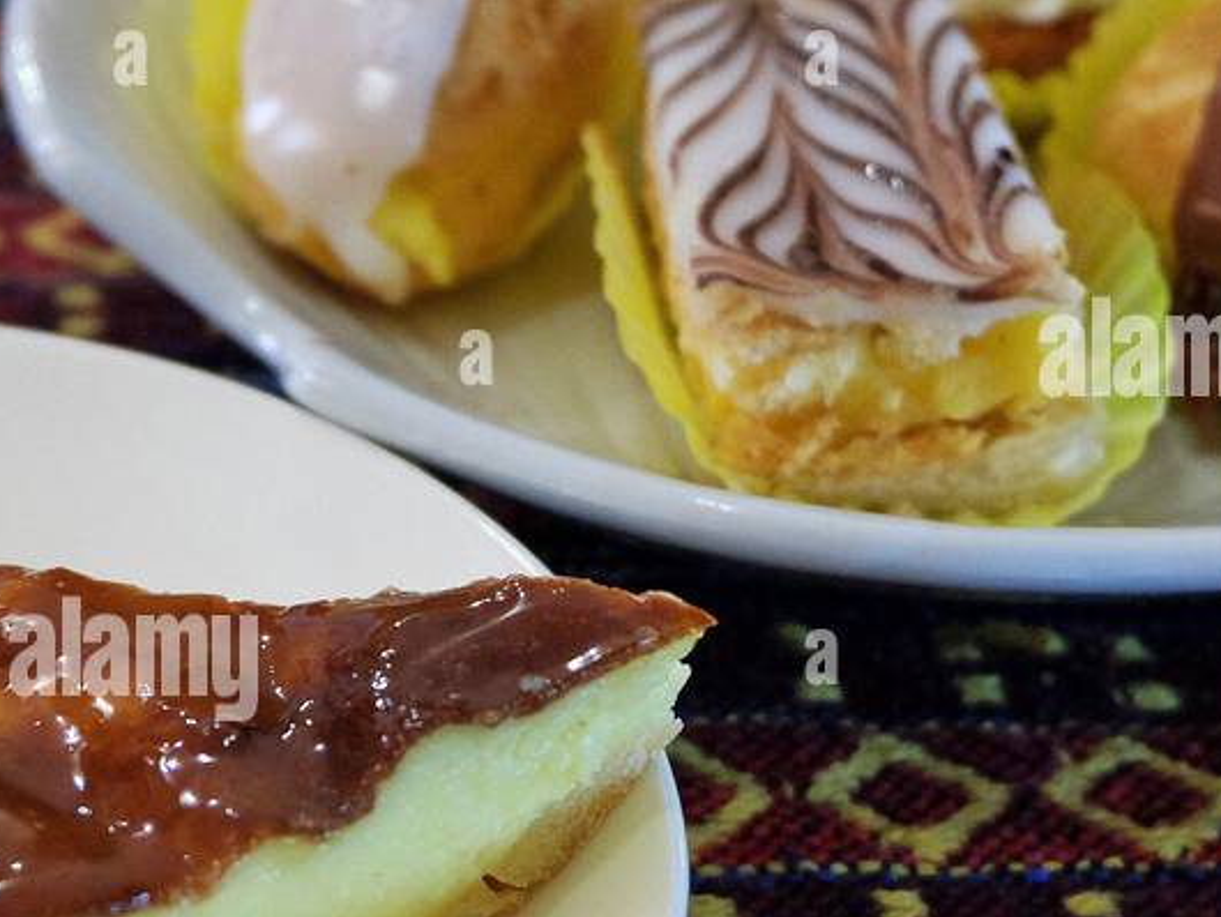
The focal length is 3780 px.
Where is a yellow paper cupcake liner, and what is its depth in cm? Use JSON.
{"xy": [952, 383], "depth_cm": 38.7}
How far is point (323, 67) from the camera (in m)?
0.419
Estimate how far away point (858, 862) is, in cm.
36.6
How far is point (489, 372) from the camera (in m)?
0.424
